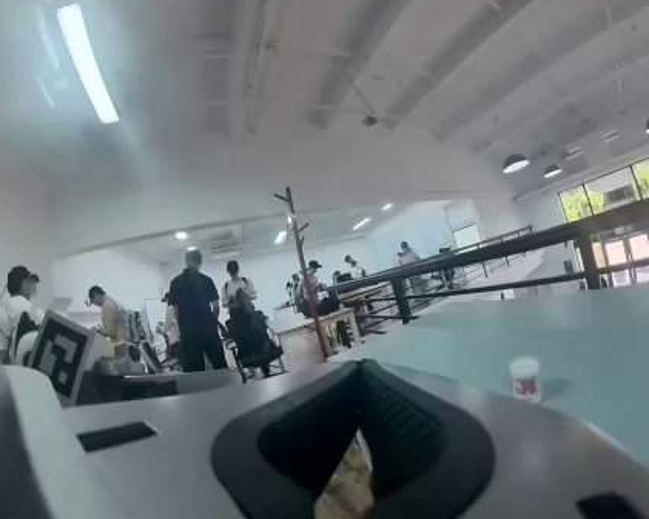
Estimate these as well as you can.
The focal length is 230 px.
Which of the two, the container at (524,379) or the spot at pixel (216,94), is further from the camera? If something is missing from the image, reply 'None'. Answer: the spot at pixel (216,94)
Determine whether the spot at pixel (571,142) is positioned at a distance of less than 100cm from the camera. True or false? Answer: false
